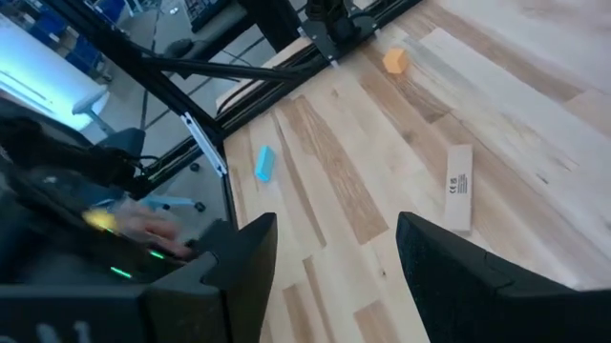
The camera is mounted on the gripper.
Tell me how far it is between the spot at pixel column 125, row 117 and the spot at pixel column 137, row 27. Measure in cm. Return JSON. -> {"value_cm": 174.1}
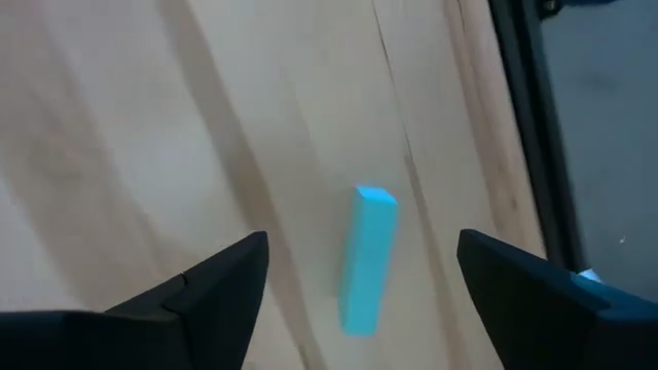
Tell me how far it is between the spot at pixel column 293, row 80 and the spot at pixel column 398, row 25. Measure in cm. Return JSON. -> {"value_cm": 5.7}
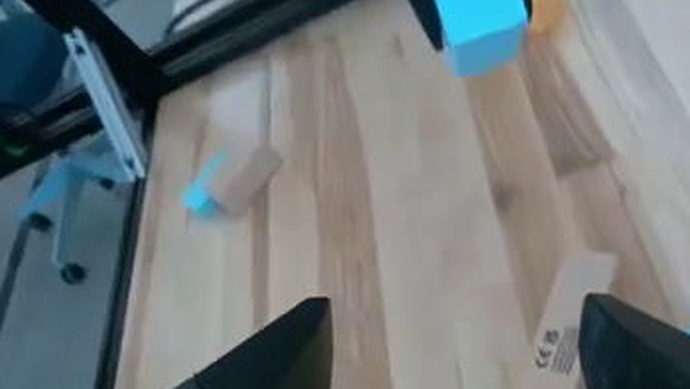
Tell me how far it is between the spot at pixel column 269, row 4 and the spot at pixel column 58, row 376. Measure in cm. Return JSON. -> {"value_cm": 163.1}
